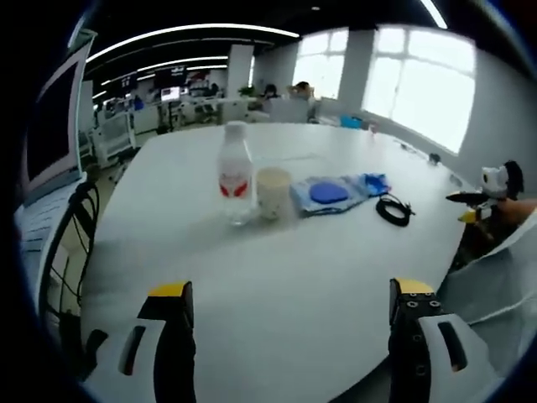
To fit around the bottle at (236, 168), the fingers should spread 5.3 cm.
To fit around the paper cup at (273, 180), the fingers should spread 5.5 cm.
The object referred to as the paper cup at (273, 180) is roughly 9.9 cm long.
